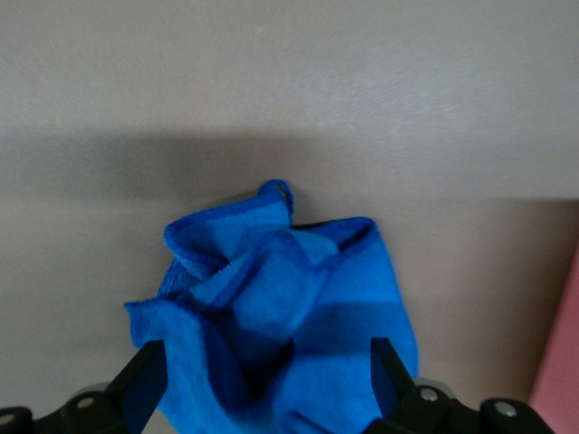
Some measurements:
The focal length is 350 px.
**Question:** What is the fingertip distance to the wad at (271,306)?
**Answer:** 2.8 cm

